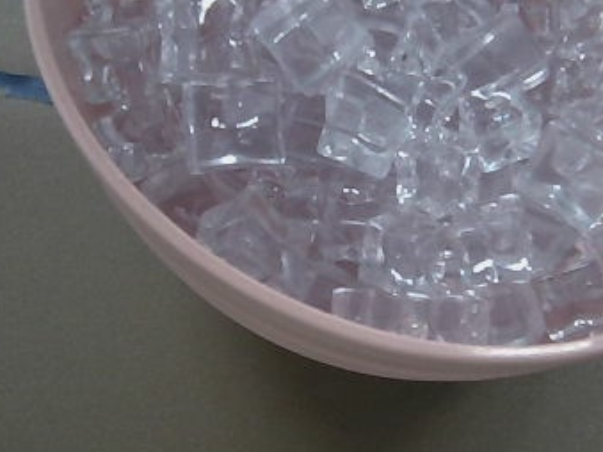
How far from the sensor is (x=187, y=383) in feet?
0.822

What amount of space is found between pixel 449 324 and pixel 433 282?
23mm

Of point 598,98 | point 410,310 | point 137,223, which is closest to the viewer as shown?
point 137,223

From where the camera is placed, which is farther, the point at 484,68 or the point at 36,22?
the point at 484,68

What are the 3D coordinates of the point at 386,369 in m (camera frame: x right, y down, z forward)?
(0.019, 0.032, 0.185)

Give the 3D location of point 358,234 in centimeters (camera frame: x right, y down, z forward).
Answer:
(1.6, 0.2, 22.9)

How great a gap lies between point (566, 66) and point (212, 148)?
111 millimetres

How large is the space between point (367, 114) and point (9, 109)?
12.8 centimetres

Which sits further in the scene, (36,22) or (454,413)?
(454,413)

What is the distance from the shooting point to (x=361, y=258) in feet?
0.745

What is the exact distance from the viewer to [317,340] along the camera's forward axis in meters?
0.176

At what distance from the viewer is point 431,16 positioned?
9.88 inches

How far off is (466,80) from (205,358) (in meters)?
0.115

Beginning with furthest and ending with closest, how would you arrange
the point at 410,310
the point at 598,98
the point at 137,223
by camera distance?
the point at 598,98, the point at 410,310, the point at 137,223

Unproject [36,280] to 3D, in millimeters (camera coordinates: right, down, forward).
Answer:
(-81, 17, 259)

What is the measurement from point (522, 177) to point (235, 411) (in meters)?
0.109

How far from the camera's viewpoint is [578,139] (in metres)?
0.234

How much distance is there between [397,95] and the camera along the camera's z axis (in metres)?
0.236

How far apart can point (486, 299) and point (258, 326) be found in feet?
0.196

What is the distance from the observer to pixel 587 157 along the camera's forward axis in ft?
0.758

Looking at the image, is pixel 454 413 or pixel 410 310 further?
pixel 454 413

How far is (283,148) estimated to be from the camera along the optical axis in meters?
0.227

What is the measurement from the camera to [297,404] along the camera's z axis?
0.826ft
